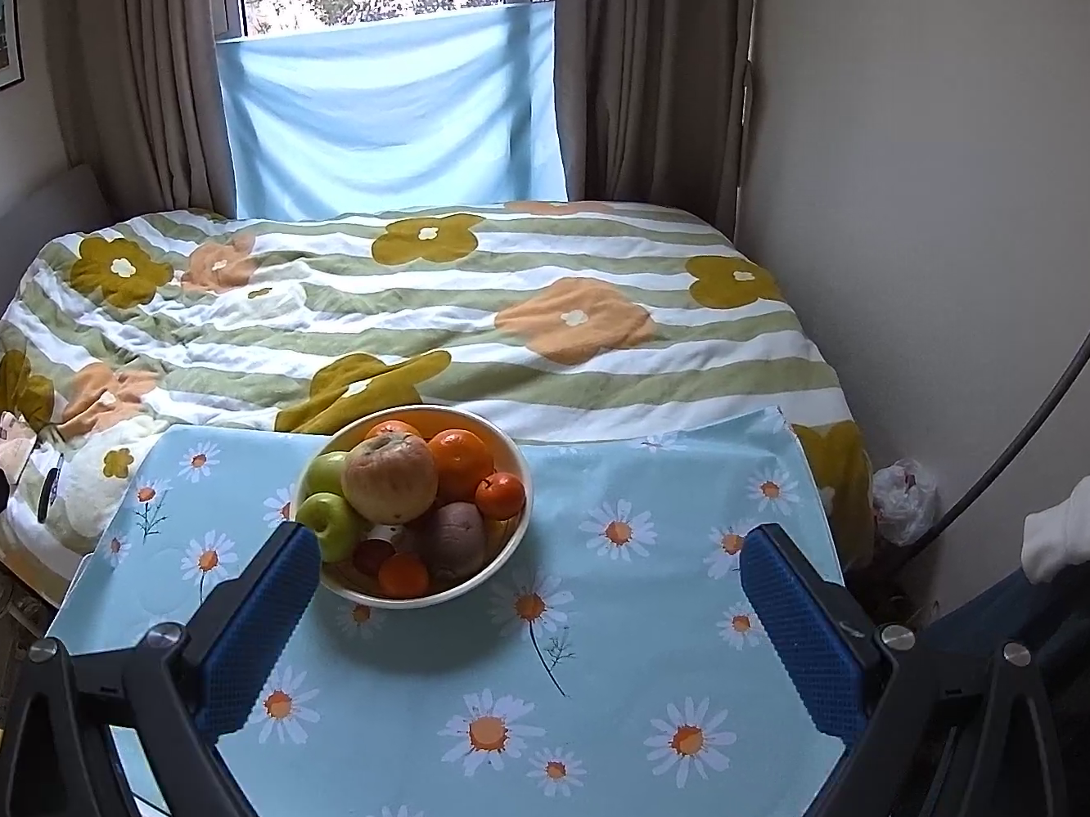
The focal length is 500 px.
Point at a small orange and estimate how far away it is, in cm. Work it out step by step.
Location: (499, 498)
Endpoints: (475, 496), (524, 496)
Apparent size = 524 - 475 = 49 px
Physical size ≈ 3.8 cm
Distance = focal length * physical size / apparent size = 500 * 3.8 / 49 = 38.8 cm
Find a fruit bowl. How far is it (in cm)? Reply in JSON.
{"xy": [504, 457], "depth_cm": 42.6}
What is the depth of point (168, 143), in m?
1.142
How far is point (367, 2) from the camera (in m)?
1.151
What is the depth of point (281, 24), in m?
1.141
